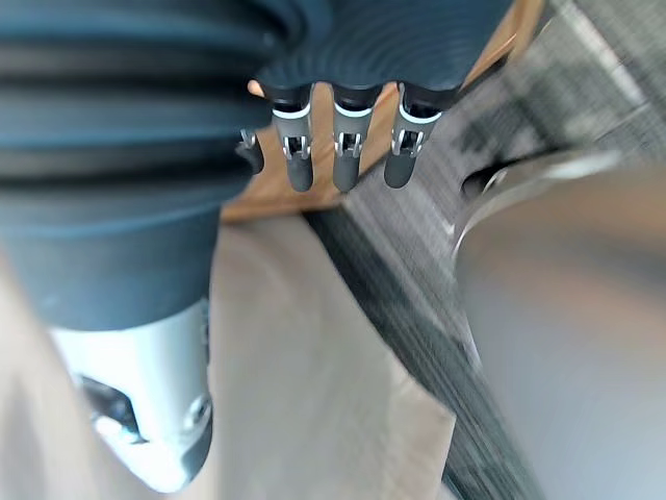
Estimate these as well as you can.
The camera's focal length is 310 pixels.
Who is nearer to the camera, the spot at [215, 192] or the spot at [657, 311]?
A. the spot at [657, 311]
B. the spot at [215, 192]
B

Estimate depth: the spot at [379, 284].
A. 38.0 cm
B. 69.7 cm
B

Length of the straight line joining the spot at [215, 192] and the spot at [361, 82]?
A. 4.4 cm
B. 3.0 cm
C. 1.4 cm
D. 2.0 cm
A

What is the distance between the camera and the spot at [364, 19]?
A. 8.8 cm
B. 13.2 cm
C. 5.8 cm
C

At what distance from the camera does the spot at [656, 96] appear?
A. 44.5 cm
B. 95.4 cm
C. 139.6 cm
D. 65.1 cm
A

How far away from the viewer does the spot at [361, 82] sit?
A. 3.2 cm
B. 7.4 cm
C. 2.1 cm
D. 4.9 cm
B

Tell me the distance from the camera to the spot at [55, 56].
A. 3.8 cm
B. 2.0 cm
A

